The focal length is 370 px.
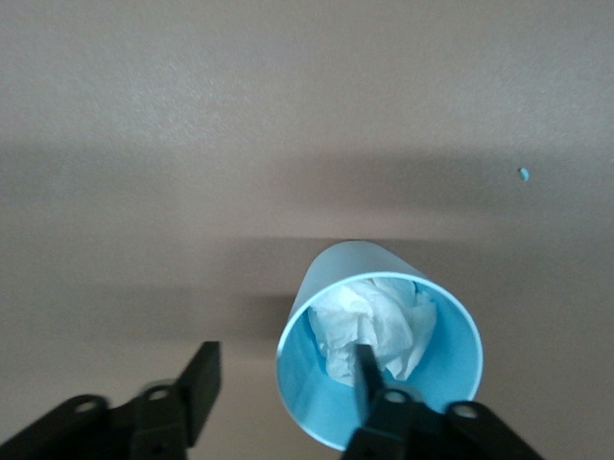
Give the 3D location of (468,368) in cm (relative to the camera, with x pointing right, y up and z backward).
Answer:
(6.1, -5.2, -14.3)

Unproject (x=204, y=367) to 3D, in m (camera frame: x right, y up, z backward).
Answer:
(-0.040, -0.050, -0.140)

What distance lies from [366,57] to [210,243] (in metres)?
0.130

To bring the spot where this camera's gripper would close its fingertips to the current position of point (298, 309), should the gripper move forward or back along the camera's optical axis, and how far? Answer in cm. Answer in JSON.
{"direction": "back", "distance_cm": 3.1}

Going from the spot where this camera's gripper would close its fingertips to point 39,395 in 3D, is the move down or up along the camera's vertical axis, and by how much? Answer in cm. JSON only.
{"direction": "down", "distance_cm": 4.1}

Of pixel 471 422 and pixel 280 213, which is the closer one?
pixel 471 422

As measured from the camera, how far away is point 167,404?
0.364ft

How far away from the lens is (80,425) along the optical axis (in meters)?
0.100

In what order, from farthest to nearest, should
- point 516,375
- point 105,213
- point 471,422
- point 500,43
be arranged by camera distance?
1. point 516,375
2. point 105,213
3. point 500,43
4. point 471,422

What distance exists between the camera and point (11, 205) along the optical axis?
208 millimetres

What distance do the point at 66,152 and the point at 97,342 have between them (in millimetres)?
115

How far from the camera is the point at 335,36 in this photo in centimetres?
18.6

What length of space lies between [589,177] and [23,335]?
343 mm

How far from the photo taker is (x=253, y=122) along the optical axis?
196 mm

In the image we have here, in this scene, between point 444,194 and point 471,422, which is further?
point 444,194

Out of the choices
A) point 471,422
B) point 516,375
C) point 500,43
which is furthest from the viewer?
point 516,375

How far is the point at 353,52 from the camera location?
0.188m

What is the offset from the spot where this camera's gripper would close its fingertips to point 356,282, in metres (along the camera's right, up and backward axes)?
(0.032, 0.040, -0.008)

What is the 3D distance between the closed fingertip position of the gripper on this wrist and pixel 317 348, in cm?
2.6

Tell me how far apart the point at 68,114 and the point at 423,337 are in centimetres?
21.3

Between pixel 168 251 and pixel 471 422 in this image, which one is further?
pixel 168 251

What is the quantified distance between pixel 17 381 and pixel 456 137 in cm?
30.3

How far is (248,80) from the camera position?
191 millimetres

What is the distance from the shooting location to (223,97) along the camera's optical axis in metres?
0.193

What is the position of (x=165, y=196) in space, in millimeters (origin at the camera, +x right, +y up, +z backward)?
(-80, 21, -206)

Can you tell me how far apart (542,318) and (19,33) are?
0.326 m

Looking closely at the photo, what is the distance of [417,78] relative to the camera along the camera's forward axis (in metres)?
0.190
